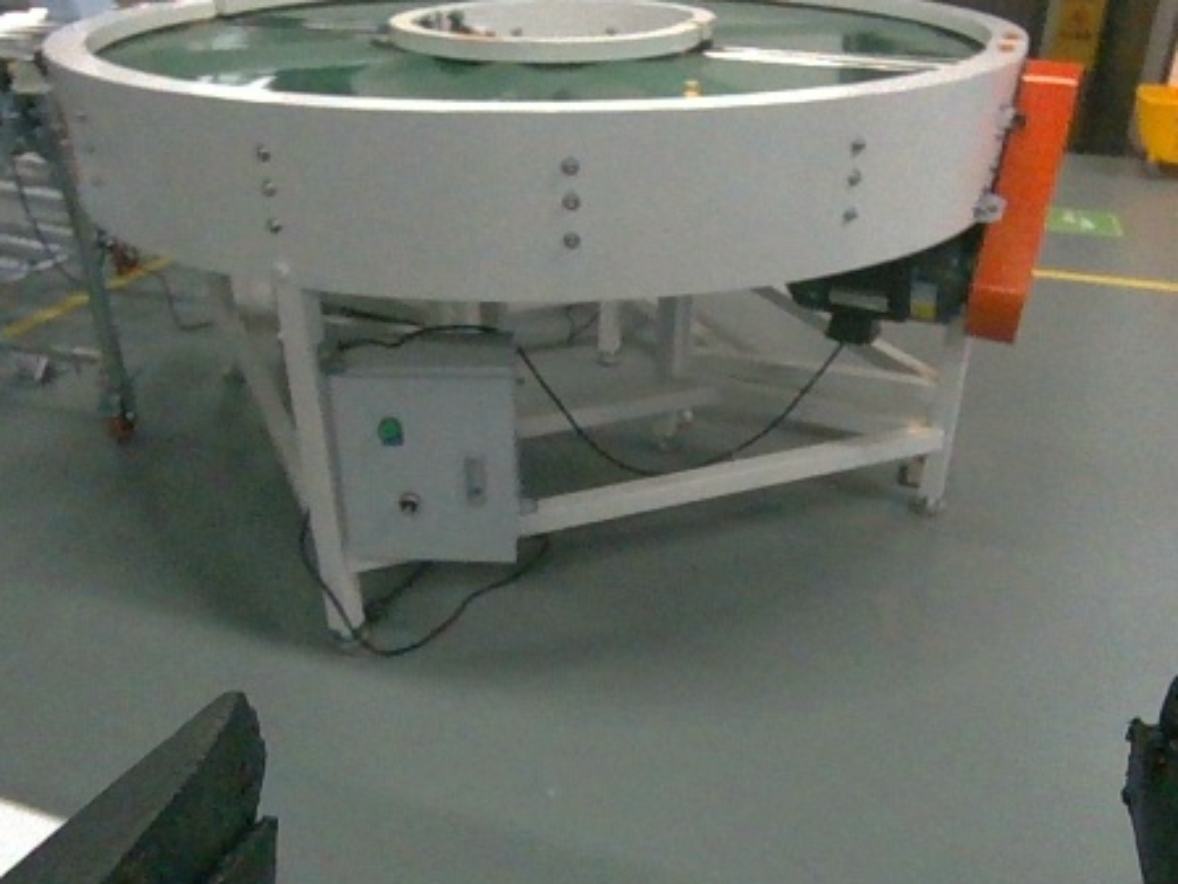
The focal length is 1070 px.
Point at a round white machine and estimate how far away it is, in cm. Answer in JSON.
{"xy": [568, 161], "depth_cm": 127.1}
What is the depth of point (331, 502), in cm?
157.6
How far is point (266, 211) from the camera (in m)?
1.354
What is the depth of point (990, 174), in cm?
166.0
